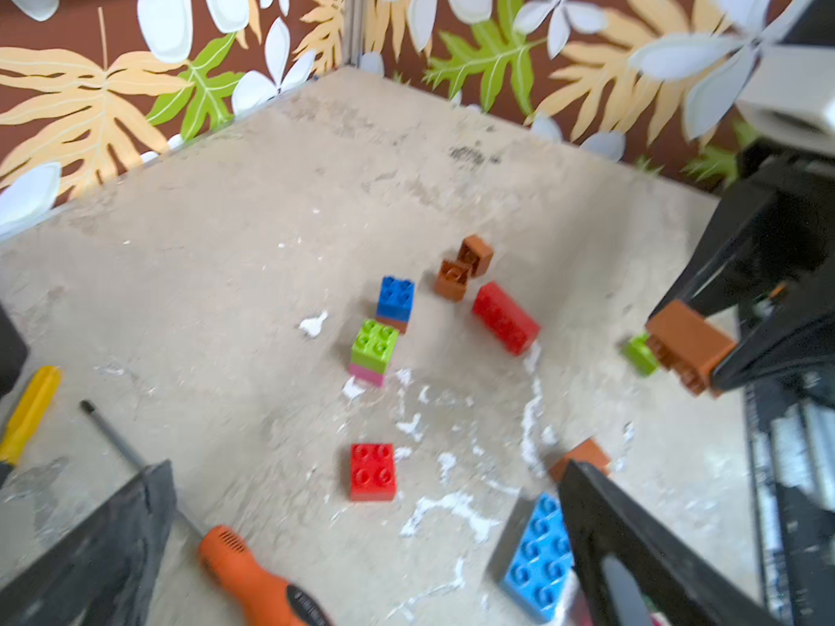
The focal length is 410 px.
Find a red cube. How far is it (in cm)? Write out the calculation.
Location: (374, 464)
Edges: (351, 472), (395, 472)
Size in pixels = 395 - 351 = 44 px
Physical size ≈ 3.1 cm
Distance from the camera = focal length × physical size / size in pixels = 410 × 3.1 / 44 = 28.9 cm
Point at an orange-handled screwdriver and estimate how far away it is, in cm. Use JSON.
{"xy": [274, 602], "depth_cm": 22.4}
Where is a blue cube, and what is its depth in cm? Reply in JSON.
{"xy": [534, 579], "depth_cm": 25.3}
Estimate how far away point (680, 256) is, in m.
0.522
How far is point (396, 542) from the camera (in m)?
0.276
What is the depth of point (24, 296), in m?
0.380
